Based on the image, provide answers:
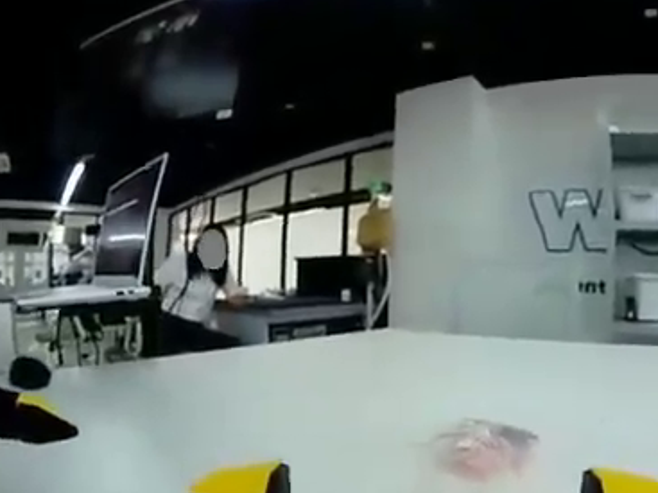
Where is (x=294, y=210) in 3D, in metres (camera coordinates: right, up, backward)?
(-0.453, 0.469, -4.930)

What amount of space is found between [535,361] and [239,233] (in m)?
5.20

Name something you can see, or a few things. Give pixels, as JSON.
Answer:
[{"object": "small clear resealable bag", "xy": [481, 452]}]

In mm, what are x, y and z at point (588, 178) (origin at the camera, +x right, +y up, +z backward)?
(1862, 574, -2280)

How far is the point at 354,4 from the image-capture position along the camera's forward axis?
2.35m

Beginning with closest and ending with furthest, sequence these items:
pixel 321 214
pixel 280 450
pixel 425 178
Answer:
pixel 280 450
pixel 425 178
pixel 321 214

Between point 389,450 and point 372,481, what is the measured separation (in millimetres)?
59

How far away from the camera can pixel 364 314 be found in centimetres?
294.7

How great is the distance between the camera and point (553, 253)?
241.2 centimetres

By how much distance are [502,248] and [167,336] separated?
2.46 m

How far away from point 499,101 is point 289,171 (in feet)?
9.84

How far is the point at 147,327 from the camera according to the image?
78.1 cm

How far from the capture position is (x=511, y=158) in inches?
106.06

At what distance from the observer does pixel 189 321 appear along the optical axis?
7.383 feet

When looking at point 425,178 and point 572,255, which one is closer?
point 572,255

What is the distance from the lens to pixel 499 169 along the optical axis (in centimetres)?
275.4

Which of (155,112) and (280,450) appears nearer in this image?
(280,450)

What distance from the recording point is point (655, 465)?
6.99 inches
